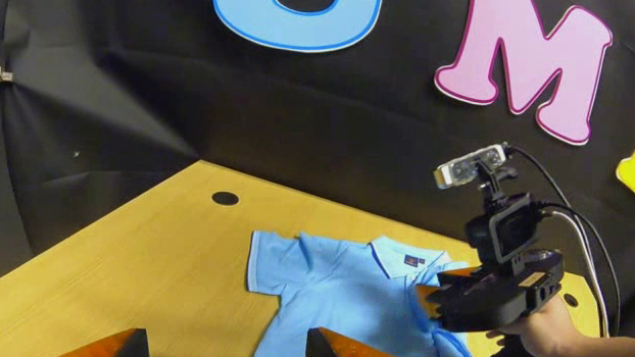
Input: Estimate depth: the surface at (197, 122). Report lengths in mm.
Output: about 669 mm
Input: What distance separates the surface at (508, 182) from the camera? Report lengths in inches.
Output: about 22.2 in
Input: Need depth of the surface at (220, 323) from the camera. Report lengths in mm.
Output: about 335 mm
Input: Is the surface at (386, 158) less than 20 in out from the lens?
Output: no
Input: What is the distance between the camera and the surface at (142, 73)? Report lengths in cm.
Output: about 60.1 cm
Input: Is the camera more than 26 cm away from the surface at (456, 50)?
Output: yes
